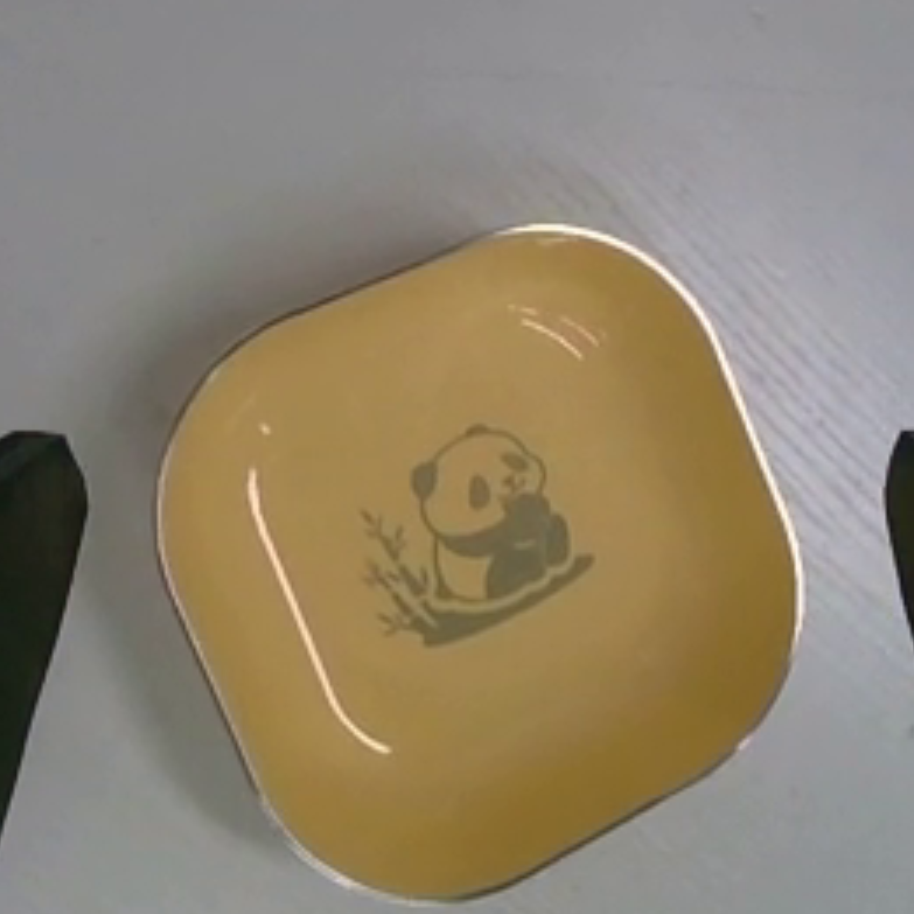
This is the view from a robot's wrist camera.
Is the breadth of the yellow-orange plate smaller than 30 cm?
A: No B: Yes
B
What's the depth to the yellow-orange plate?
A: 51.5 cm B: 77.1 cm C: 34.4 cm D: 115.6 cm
C
